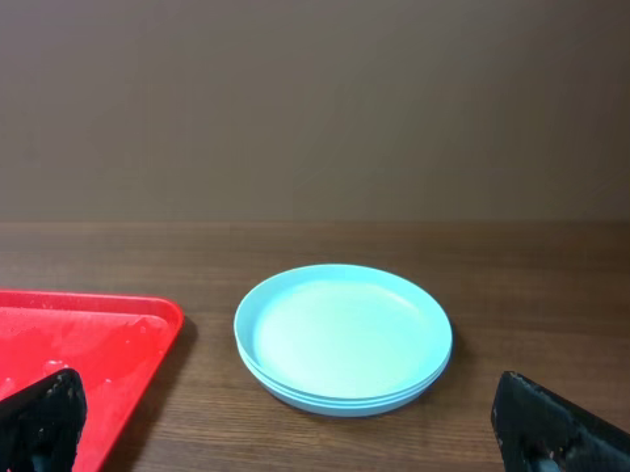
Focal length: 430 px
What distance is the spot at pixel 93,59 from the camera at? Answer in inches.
21.6in

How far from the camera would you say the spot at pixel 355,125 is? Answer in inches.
22.2in

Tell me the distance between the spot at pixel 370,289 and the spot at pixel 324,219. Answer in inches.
8.3in

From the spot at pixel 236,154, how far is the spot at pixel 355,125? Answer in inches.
6.6in

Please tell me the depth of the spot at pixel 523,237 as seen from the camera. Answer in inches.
22.0in

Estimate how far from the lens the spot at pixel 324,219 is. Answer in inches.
24.5in

